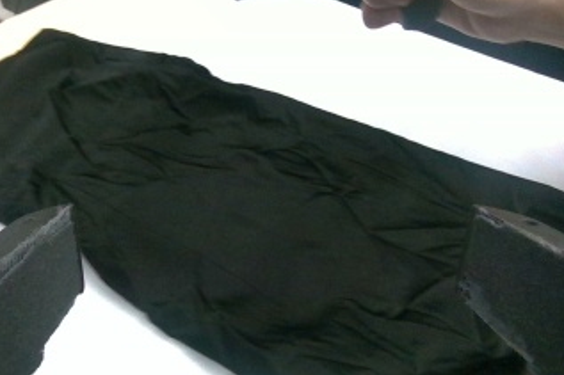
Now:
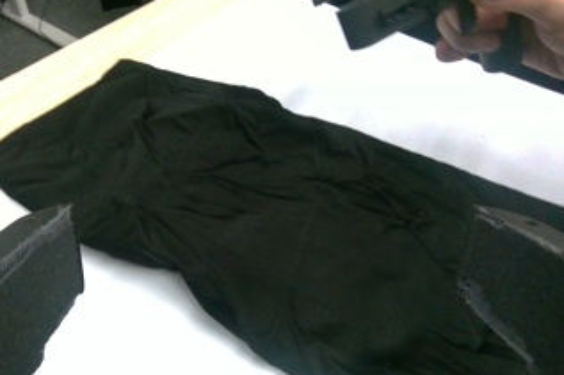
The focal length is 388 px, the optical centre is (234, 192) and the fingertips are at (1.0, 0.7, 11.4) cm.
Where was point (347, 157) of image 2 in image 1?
[278, 124]
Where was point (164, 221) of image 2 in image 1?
[63, 188]
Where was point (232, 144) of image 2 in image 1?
[154, 112]
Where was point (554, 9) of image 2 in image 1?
out of view
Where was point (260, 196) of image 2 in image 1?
[178, 164]
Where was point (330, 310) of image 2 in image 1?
[240, 278]
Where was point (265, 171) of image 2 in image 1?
[187, 139]
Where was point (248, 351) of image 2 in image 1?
[148, 322]
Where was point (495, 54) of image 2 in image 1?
[408, 8]
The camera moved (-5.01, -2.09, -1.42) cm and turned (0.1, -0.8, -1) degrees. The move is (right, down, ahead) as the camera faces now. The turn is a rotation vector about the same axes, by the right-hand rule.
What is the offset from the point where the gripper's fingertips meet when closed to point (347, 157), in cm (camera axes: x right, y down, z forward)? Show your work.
In image 1: (278, 124)
Lens distortion: small
Without the rotation = (278, 124) rotated by (-0.1, 0.8, 1) degrees = (285, 125)
Parallax in x = 285 - 347 = -62 px
Pixels from centre = 285 - 234 = 51 px
Depth = (focal length * move right - pixels from centre * move ahead) / parallax = (388 * (-5.01) - 51 * (-1.42)) / (-62) = (-1943.88 - (-72.42)) / (-62) = -1871.46 / (-62) = 30.2 cm
Right of the camera = (x - centre x) * depth / focal length = (347 - 234) * 30.2 / 388 = 8.8 cm
Down from the camera = (y - centre y) * depth / focal length = (157 - 192) * 30.2 / 388 = -2.7 cm
From the fingertips = (right, down, depth) - fingertips = (8.8, -2.7, 30.2) - (1.0, 0.7, 11.4) = (7.8, -3.4, 18.8) cm
Would the fingertips close on that exact spot? no
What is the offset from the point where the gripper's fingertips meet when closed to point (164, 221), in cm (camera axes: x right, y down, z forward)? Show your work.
In image 1: (63, 188)
Lens distortion: small
Without the rotation = (63, 188) rotated by (-0.1, 0.8, 1) degrees = (70, 186)
Parallax in x = 70 - 164 = -94 px
Pixels from centre = 70 - 234 = -164 px
Depth = (focal length * move right - pixels from centre * move ahead) / parallax = (388 * (-5.01) - (-164) * (-1.42)) / (-94) = (-1943.88 - 232.88) / (-94) = -2176.76 / (-94) = 23.2 cm
Right of the camera = (x - centre x) * depth / focal length = (164 - 234) * 23.2 / 388 = -4.2 cm
Down from the camera = (y - centre y) * depth / focal length = (221 - 192) * 23.2 / 388 = 1.7 cm
From the fingertips = (right, down, depth) - fingertips = (-4.2, 1.7, 23.2) - (1.0, 0.7, 11.4) = (-5.2, 1.0, 11.8) cm
Would the fingertips close on that exact spot? no
